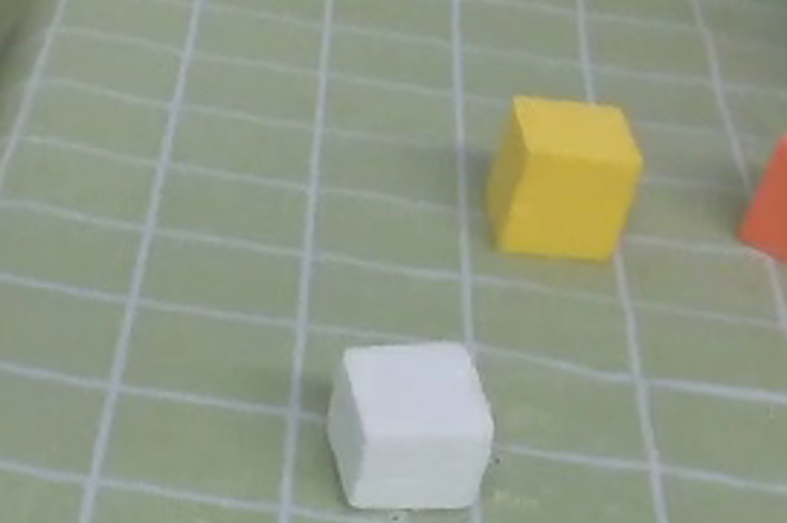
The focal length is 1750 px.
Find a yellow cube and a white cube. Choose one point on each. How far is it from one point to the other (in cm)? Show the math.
Yellow cube: at (564, 178), depth ≈ 54.9 cm
White cube: at (408, 411), depth ≈ 44.4 cm
Difference across the image ≈ 10.1 cm
Depth difference = 54.9 − 44.4 = 10.5 cm
Distance = √(difference across the image² + depth difference²) = √(10.1² + 10.5²) = 14.6 cm
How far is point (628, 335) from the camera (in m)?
0.536
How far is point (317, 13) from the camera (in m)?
0.698
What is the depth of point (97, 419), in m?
0.474
